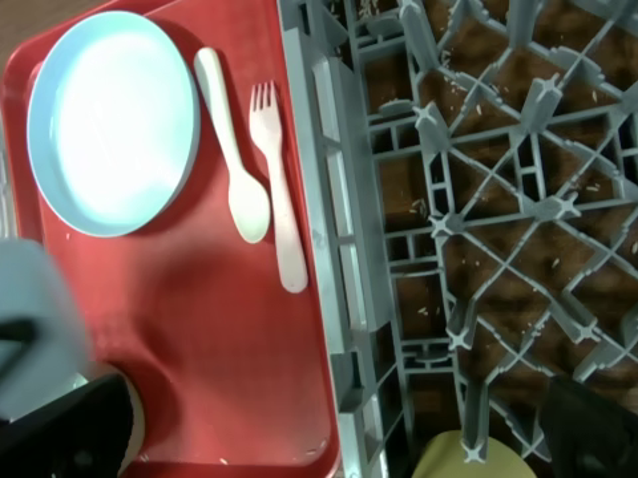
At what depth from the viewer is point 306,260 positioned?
31.5 centimetres

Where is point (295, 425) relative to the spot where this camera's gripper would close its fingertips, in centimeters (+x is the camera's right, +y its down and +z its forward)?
(-2.1, 10.6, 22.9)

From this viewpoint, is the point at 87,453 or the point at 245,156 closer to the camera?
the point at 87,453

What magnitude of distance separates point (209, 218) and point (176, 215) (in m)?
0.033

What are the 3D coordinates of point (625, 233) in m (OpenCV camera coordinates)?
(0.166, -0.003, 0.225)

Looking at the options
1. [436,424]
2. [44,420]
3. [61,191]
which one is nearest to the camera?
[44,420]

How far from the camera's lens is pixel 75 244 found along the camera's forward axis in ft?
1.337

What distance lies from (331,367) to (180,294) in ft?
0.649

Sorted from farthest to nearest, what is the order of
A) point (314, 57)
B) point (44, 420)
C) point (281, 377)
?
point (281, 377), point (314, 57), point (44, 420)

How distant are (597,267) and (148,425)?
36.7cm

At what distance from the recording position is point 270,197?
1.067 feet

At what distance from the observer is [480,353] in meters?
0.266

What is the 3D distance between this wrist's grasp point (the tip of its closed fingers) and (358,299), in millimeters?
144

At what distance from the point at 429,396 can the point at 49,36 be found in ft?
1.450

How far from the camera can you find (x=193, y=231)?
356 millimetres

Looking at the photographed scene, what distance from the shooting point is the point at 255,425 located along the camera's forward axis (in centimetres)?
33.8

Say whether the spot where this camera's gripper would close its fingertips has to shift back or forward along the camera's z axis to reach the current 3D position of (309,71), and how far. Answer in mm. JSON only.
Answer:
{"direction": "forward", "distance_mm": 120}

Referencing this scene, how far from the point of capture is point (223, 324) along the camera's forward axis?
0.347 meters

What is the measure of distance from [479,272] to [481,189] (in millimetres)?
54

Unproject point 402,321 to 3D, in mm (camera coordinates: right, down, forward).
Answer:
(55, 55, 284)

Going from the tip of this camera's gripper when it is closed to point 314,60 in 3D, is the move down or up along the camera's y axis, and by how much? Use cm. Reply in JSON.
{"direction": "up", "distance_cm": 12.9}

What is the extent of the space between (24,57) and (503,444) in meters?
0.515

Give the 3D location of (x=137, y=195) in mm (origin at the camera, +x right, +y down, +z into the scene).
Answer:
(-155, -37, 375)

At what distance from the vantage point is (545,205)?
0.228 meters

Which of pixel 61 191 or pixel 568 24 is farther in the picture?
pixel 61 191

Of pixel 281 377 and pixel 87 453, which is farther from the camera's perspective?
pixel 281 377

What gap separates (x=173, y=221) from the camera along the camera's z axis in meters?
0.363
